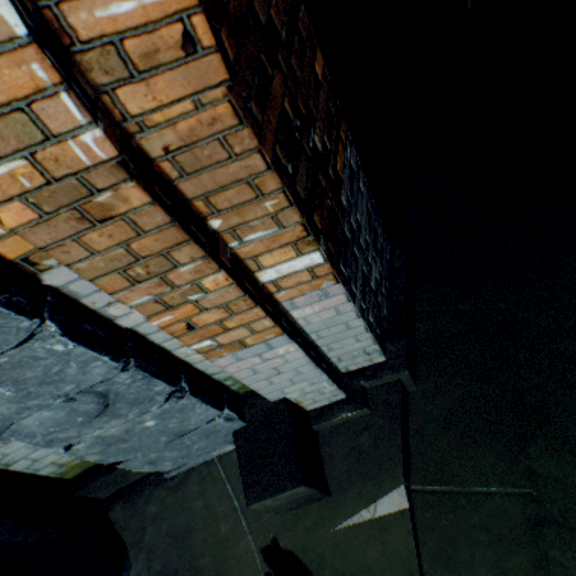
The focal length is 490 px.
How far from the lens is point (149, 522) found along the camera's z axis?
3.05 meters

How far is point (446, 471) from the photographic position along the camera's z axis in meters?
2.89

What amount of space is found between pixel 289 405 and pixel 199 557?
1137mm

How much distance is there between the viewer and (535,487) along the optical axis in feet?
9.20

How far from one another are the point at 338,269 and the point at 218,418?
105 cm

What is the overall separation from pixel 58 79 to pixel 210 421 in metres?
1.89

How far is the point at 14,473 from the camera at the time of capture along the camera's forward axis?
2722 millimetres

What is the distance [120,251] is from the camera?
58.9 inches

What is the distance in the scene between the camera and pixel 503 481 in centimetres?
277

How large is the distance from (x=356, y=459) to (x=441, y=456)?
0.58m

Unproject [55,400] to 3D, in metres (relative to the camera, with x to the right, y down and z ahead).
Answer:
(-0.88, 0.44, 1.97)

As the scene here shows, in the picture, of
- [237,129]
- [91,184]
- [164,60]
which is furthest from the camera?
[237,129]

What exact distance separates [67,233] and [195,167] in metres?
0.39

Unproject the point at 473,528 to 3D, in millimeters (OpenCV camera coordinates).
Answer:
(1094, 1409, 2712)

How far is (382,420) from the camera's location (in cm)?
285

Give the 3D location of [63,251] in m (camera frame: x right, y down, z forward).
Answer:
(-0.62, -0.10, 1.46)

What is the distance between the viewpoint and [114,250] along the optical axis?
1486 mm

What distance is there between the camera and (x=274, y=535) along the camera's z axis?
2.88 m

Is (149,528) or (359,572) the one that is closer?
(359,572)

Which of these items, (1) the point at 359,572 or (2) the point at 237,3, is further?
(1) the point at 359,572

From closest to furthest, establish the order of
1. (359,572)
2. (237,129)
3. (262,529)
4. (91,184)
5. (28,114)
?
(28,114), (91,184), (237,129), (359,572), (262,529)

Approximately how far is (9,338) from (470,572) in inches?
102
